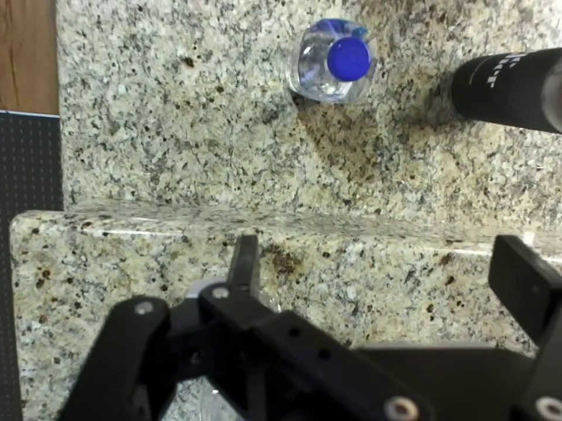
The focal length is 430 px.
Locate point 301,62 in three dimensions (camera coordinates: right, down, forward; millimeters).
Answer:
(17, -122, 353)

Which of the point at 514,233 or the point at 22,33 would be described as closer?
the point at 514,233

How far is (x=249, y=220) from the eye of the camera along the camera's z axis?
1.497 ft

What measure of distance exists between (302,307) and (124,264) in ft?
0.56

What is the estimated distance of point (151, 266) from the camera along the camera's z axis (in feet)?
1.30

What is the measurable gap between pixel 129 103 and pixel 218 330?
0.41 metres

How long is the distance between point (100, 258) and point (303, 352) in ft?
1.15

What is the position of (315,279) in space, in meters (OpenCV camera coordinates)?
(0.033, 0.067, 0.413)

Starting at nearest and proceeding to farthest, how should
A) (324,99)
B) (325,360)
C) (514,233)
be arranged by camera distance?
(325,360)
(324,99)
(514,233)

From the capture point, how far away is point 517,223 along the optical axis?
54.1 centimetres

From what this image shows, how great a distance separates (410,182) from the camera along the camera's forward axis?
1.690ft

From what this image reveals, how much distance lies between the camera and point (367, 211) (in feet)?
1.71

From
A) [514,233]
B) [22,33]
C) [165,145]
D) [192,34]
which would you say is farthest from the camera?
[22,33]

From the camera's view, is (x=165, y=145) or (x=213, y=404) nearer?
(x=213, y=404)

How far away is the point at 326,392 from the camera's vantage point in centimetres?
7.4

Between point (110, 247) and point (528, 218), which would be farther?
point (528, 218)

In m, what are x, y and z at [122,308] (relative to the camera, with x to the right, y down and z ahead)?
(-0.039, 0.024, 0.108)

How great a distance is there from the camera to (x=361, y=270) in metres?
0.41

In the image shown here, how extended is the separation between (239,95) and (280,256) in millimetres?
189

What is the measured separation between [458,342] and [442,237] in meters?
0.11

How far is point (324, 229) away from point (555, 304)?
312mm

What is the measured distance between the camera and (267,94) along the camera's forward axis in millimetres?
474

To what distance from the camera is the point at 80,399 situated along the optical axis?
81mm
